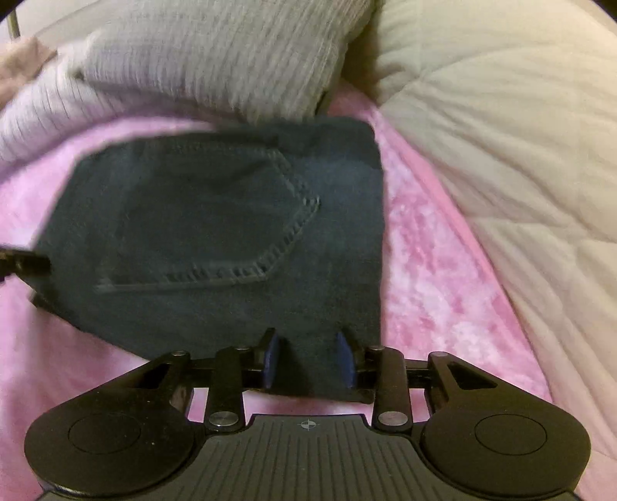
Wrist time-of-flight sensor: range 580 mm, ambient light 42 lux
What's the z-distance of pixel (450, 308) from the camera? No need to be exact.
Around 22 centimetres.
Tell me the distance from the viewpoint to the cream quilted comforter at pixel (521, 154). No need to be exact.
Roughly 17 centimetres.
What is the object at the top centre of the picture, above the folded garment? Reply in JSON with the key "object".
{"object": "pillow"}
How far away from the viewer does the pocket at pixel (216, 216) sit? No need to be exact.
20 centimetres from the camera.
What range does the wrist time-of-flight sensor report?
580 mm
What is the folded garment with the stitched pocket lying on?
The folded garment is lying on a patterned sheet or blanket.
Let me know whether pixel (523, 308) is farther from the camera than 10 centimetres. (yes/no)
yes
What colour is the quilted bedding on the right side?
Cream or off-white
